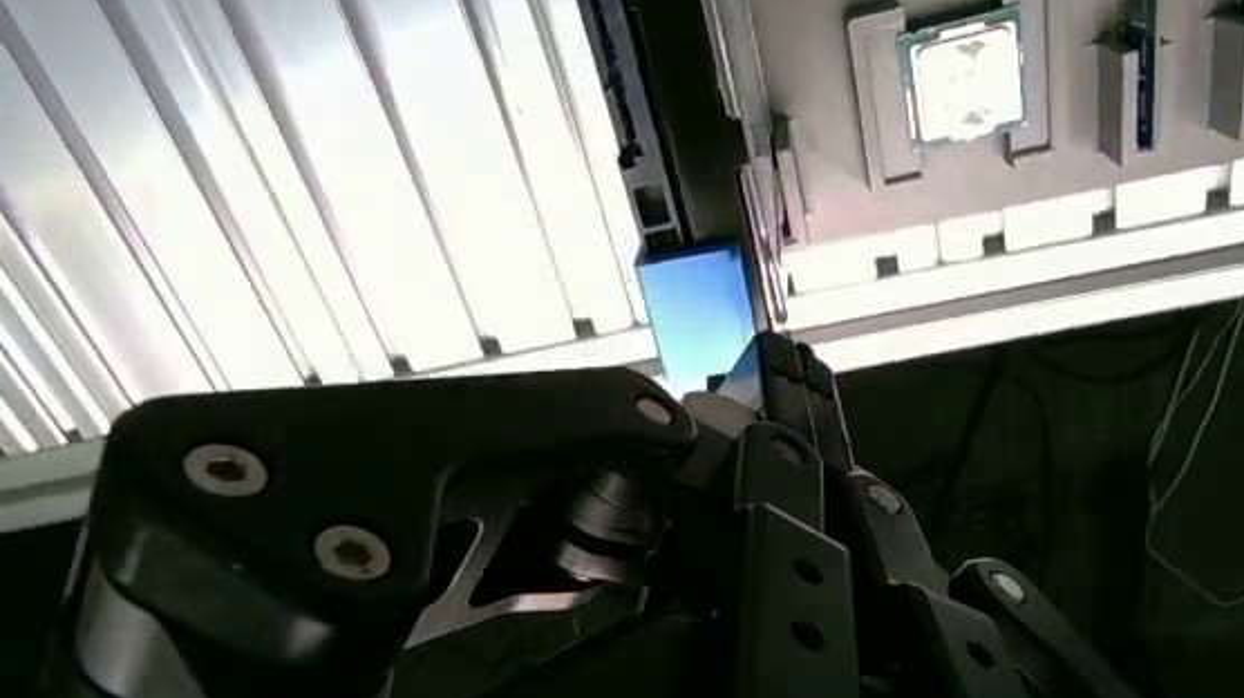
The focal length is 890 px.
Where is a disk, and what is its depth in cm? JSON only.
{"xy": [696, 316], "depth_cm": 17.4}
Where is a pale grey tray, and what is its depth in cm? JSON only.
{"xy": [817, 16], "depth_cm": 28.0}
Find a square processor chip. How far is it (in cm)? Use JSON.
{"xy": [967, 81], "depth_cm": 27.9}
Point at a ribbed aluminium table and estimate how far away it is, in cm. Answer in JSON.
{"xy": [338, 148], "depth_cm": 31.5}
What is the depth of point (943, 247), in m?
0.328
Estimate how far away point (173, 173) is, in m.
0.321
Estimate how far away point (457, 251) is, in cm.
33.5
